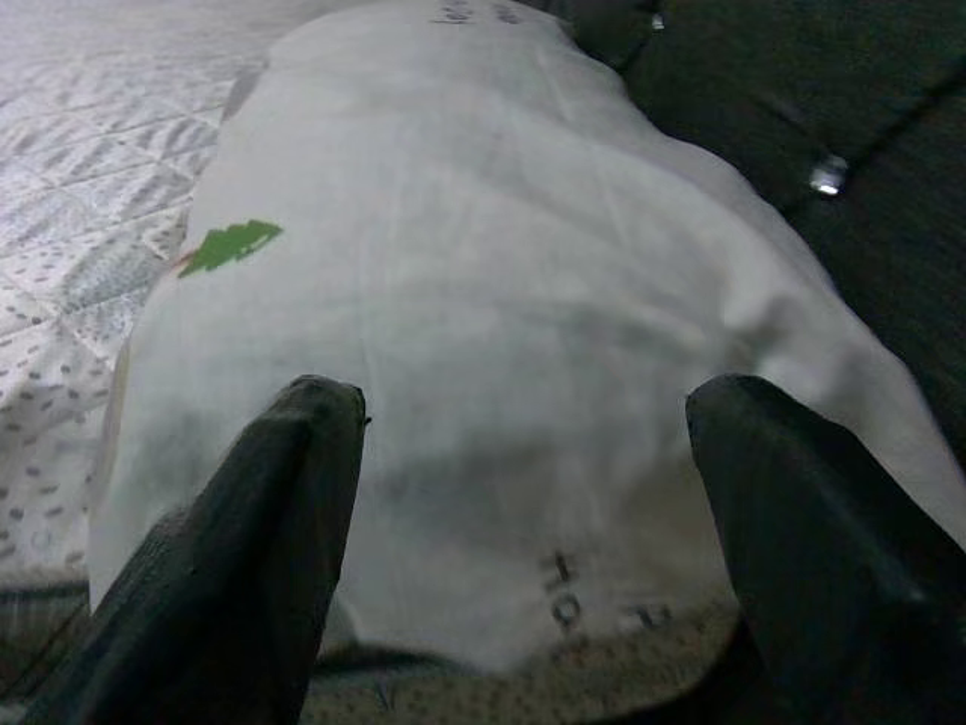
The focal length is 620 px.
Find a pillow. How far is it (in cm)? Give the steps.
Location: (444, 222)
Endpoints: (164, 276), (934, 424)
Apparent size = √((934 − 164)² + (424 − 276)²) = 784 px
Real size ≈ 32.1 cm
Depth = focal length × real size / apparent size = 620 × 32.1 / 784 = 25.4 cm
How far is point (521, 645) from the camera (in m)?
0.261
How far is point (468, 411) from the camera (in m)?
0.233
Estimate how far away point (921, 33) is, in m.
0.246
